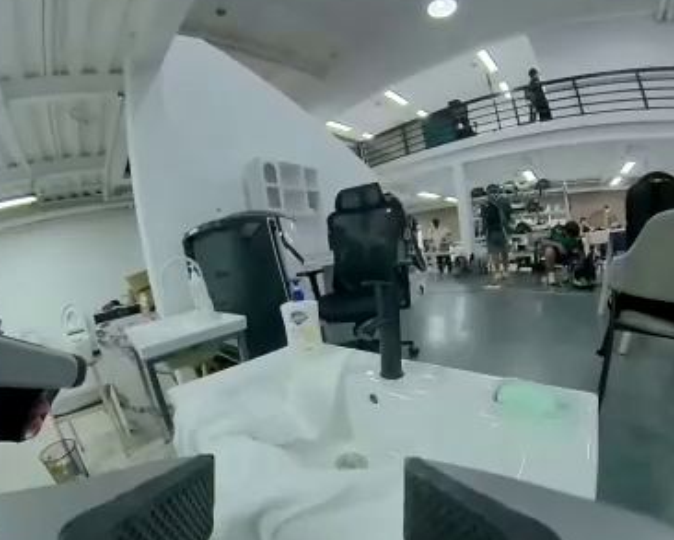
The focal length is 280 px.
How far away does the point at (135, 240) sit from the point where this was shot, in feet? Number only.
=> 15
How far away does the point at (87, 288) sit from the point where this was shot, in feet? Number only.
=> 12
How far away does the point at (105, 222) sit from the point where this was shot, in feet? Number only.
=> 14
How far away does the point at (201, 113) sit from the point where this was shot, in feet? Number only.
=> 9
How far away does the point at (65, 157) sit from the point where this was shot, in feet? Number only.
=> 9
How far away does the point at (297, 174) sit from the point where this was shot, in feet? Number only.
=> 11
